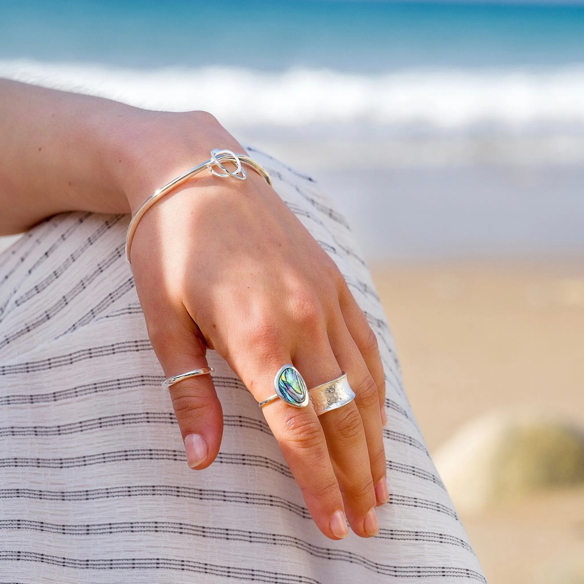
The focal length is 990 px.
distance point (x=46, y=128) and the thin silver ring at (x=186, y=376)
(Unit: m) 0.150 m
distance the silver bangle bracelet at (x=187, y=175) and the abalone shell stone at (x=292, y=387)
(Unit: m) 0.102 m
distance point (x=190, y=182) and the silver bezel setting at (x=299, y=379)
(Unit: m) 0.098 m
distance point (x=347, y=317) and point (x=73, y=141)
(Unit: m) 0.149 m
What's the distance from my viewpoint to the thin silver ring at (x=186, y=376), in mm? 385 mm
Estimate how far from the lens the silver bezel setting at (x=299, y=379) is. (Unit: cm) 38.3 cm
